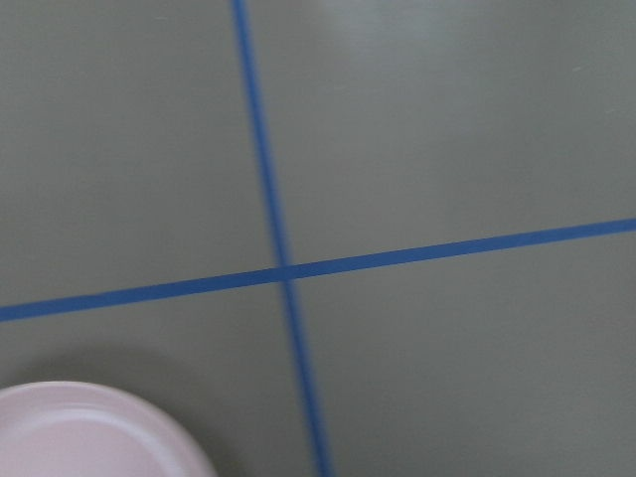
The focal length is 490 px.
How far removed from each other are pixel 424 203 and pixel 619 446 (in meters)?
0.240

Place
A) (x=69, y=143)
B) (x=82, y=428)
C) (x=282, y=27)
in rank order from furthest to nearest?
(x=282, y=27), (x=69, y=143), (x=82, y=428)

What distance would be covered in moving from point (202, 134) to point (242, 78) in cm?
5.5

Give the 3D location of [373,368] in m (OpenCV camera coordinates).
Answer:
(0.010, 0.096, 0.359)

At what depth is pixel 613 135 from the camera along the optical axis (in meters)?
0.406

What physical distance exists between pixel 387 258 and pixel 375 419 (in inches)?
4.67

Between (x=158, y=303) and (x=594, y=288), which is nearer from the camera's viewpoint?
(x=158, y=303)

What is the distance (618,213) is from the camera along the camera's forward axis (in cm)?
39.8

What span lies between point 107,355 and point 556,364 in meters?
0.333

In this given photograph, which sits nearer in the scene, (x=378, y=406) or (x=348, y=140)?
(x=378, y=406)

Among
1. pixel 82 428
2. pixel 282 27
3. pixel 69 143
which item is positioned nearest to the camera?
pixel 82 428

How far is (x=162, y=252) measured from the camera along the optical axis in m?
0.355

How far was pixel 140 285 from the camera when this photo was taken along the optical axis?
350 millimetres

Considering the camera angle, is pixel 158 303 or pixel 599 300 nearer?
pixel 158 303

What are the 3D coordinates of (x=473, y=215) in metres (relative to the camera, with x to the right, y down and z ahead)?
(0.090, -0.018, 0.385)

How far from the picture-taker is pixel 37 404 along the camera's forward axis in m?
0.322

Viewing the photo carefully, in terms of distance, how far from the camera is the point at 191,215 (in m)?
0.361

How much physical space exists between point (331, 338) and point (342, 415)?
0.183ft

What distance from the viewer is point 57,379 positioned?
0.336 metres

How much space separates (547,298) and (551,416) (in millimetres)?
90

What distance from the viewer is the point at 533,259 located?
38.6cm

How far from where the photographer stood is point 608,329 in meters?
0.385

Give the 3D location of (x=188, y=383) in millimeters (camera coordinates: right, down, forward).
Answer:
(-121, 102, 341)
